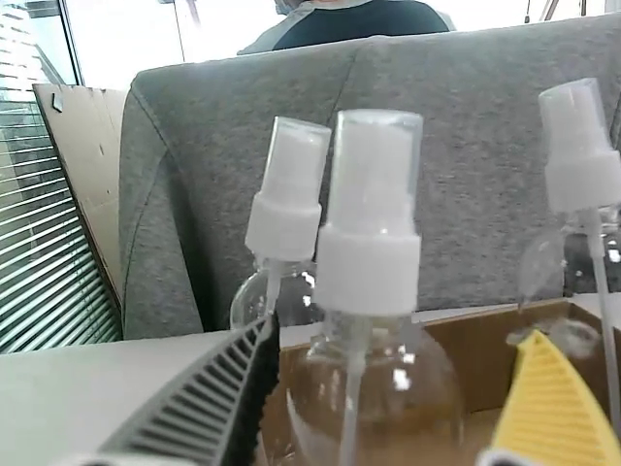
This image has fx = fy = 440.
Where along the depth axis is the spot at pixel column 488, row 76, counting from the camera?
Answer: 0.307 meters
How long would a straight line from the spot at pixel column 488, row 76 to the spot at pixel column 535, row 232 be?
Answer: 0.125 meters
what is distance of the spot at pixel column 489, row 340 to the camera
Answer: 0.204 meters
